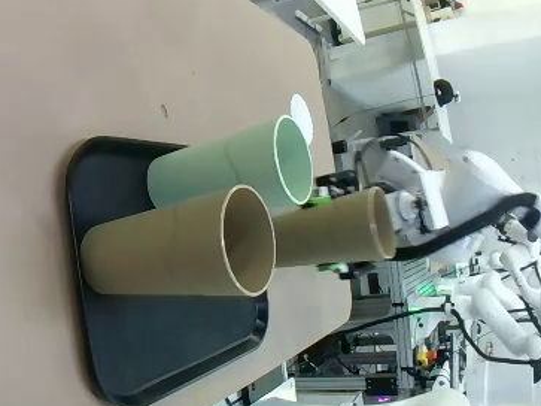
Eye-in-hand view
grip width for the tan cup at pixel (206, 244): 0.07 meters
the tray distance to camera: 0.55 meters
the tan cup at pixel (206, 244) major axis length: 0.16 meters
